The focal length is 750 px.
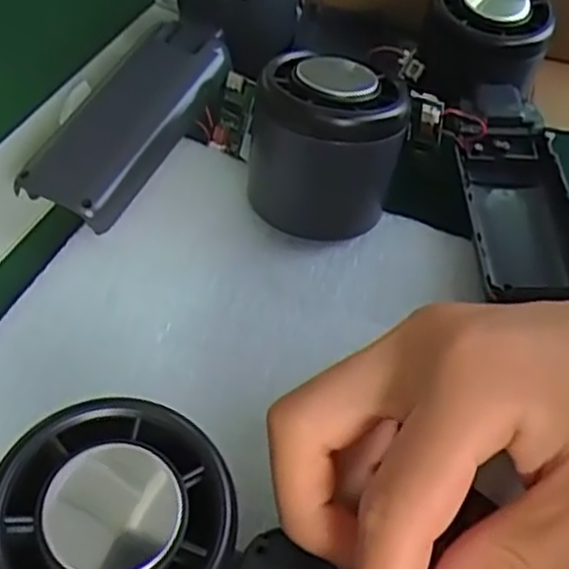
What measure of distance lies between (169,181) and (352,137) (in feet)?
0.290

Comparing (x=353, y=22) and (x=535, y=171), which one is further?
(x=353, y=22)

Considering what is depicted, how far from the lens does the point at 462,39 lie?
31.3 cm

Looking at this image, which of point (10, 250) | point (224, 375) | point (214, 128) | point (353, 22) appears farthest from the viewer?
point (353, 22)

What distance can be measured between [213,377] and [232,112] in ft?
0.397

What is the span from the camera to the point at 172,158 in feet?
1.025

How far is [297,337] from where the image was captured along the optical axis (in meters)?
0.264

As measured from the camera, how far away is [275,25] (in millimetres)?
338

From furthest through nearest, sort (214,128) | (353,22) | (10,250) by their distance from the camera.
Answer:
(353,22) → (214,128) → (10,250)

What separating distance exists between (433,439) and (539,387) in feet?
0.086

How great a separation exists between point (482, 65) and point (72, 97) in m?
0.182

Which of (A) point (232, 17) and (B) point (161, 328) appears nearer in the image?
(B) point (161, 328)

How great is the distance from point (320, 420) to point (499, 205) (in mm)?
157

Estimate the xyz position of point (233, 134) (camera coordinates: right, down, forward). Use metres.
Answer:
(-0.022, -0.064, 0.318)

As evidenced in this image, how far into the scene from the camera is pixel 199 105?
32.1 centimetres

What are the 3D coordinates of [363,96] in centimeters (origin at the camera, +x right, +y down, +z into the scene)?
(2.7, -6.5, 25.6)

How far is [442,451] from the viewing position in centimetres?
16.5

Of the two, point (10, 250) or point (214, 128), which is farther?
point (214, 128)

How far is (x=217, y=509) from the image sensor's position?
0.174m

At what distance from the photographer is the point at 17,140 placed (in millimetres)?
332

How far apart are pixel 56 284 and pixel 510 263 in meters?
0.168

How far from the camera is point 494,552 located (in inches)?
6.53

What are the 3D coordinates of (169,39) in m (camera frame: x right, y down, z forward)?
(-0.049, -0.104, 0.316)
